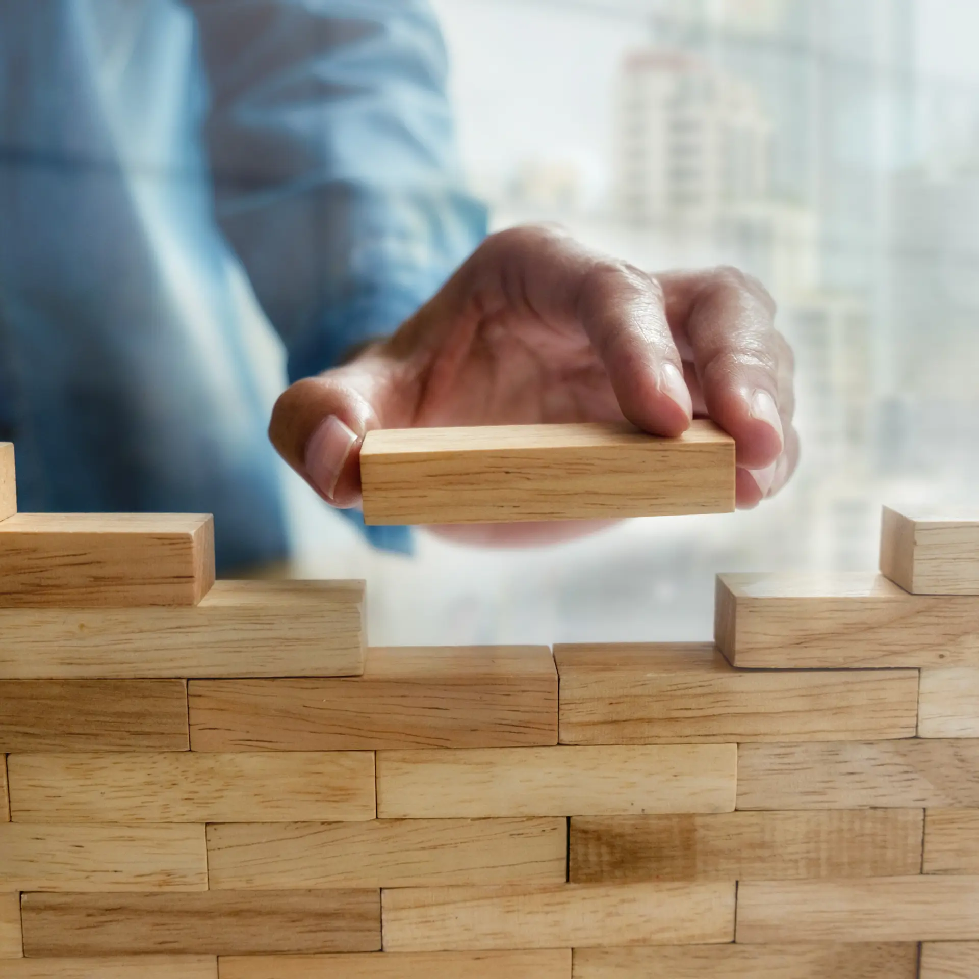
Please estimate the real-world length of the wooden block located at x=542, y=473, taking its longest visible dimension.
=> Approx. 7.5 cm
